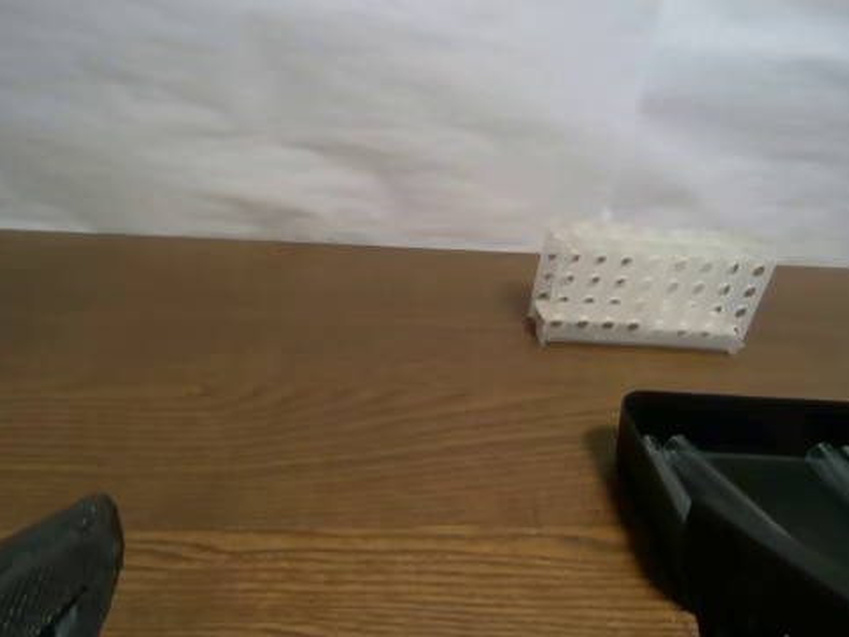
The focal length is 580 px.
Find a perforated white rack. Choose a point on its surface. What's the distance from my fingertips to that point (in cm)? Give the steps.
Where the fingertips would meet: pixel (397, 532), depth ≈ 9.6 cm
Perforated white rack: pixel (639, 285), depth ≈ 46.8 cm
Forward = object depth - fingertip depth = 46.8 - 9.6 = 37.2 cm
Right of the fingertips ≈ 19.9 cm
Down from the fingertips ≈ -6.4 cm
Straight-line distance = √(forward² + right² + down²) = √(37.2² + 19.9² + (-6.4)²) = 42.7 cm
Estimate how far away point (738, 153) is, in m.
0.607
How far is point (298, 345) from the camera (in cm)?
45.6
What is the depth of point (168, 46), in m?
0.530
